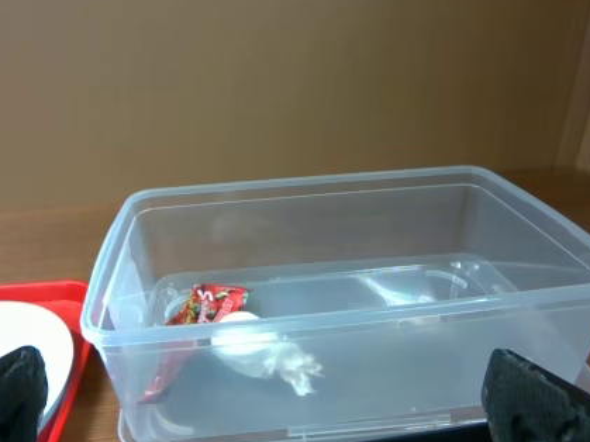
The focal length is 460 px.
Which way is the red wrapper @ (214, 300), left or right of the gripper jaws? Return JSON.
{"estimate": "left"}
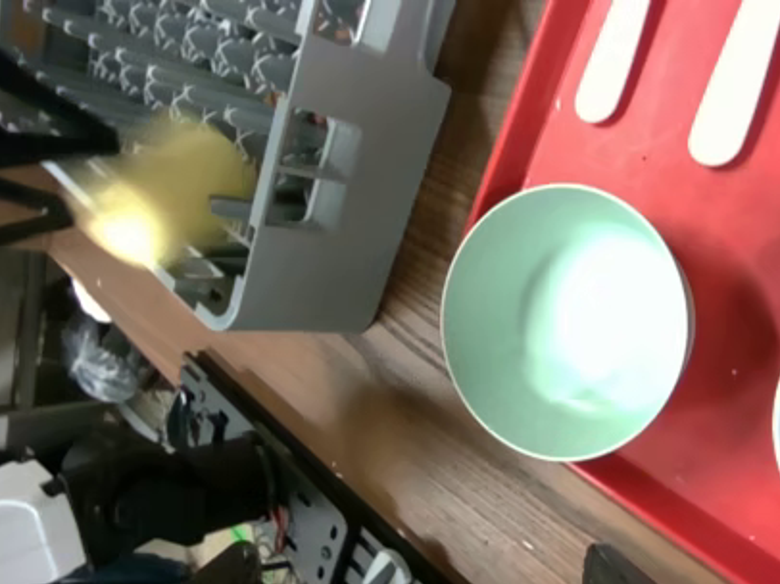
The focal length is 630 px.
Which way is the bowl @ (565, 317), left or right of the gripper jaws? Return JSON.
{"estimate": "right"}
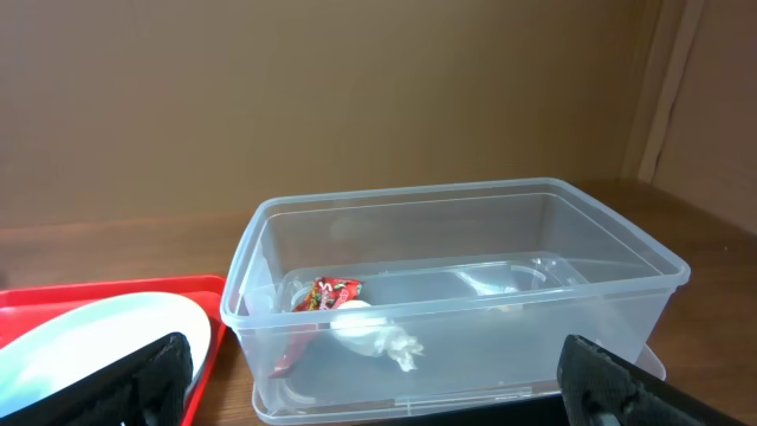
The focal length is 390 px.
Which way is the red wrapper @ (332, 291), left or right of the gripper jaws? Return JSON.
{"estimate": "left"}
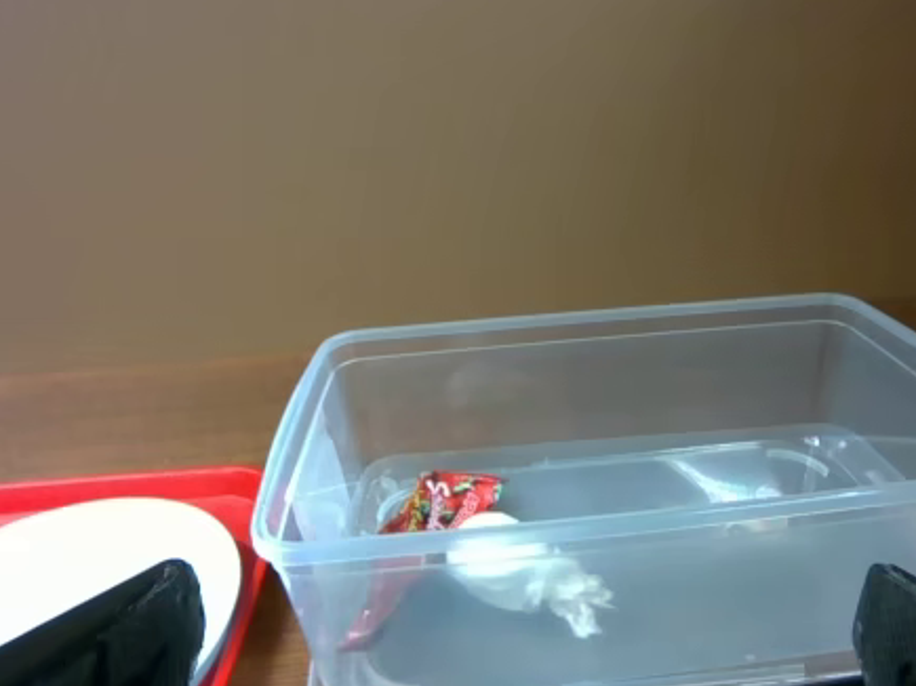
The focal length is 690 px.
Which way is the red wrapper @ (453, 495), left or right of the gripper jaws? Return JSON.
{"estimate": "left"}
